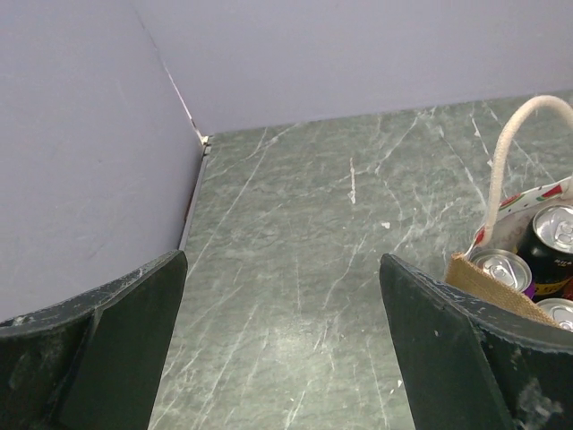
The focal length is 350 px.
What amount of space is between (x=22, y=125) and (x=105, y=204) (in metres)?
0.13

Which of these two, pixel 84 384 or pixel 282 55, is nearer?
pixel 84 384

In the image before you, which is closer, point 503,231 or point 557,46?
point 503,231

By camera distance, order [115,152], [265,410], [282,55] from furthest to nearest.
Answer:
1. [282,55]
2. [115,152]
3. [265,410]

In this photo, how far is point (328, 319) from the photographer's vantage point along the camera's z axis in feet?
1.51

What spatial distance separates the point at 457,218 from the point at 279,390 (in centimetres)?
34.6

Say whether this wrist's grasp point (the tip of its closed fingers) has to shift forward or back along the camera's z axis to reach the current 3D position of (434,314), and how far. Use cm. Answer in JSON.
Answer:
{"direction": "back", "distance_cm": 5.2}

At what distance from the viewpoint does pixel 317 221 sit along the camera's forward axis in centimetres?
55.9

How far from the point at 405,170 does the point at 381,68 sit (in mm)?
192

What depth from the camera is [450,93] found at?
65.2 cm

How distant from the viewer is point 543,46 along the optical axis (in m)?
0.58

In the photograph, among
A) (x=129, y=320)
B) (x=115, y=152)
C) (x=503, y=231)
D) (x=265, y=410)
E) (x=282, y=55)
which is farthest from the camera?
(x=282, y=55)

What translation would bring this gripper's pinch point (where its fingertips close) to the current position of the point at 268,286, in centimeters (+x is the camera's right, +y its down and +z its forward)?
(-2.7, 8.0, 35.7)

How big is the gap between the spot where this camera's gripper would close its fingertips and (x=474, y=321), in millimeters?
80

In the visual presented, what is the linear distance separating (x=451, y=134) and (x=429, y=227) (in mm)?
208

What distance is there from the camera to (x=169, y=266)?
12.8 centimetres

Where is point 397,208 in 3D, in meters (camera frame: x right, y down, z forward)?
(0.174, -0.014, 0.545)

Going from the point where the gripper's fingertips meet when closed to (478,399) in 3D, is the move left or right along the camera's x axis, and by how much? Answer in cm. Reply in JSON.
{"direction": "right", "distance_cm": 4.1}

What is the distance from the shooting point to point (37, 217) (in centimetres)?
34.3

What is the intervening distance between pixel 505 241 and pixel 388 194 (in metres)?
0.20

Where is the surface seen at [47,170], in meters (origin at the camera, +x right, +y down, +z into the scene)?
(-0.247, -0.048, 0.360)

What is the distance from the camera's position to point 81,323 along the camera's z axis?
7.3cm

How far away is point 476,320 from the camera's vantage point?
0.272 feet

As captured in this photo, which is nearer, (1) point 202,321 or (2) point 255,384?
(2) point 255,384

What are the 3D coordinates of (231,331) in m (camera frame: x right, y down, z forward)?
(-0.074, 0.156, 0.476)

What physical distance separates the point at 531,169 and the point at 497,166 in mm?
326

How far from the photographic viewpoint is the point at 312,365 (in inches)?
16.91
